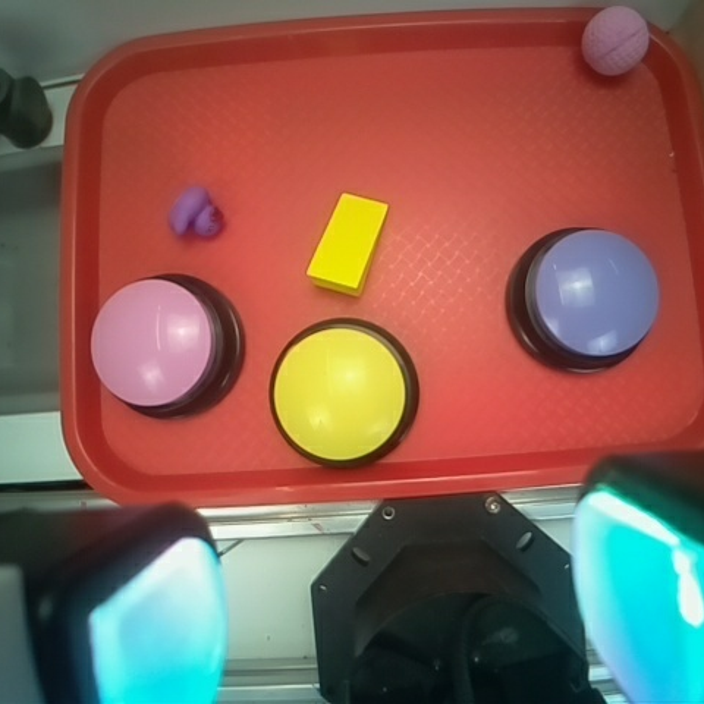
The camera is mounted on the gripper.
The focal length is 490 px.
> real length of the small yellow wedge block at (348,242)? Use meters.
0.061 meters
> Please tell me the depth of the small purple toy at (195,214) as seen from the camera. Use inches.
11.8 inches
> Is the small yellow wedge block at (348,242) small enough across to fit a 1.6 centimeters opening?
no
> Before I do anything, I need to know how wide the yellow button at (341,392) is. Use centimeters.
8.0 centimeters
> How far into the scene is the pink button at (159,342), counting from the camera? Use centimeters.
27.1 centimeters
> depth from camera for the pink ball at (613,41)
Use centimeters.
29.4 centimeters
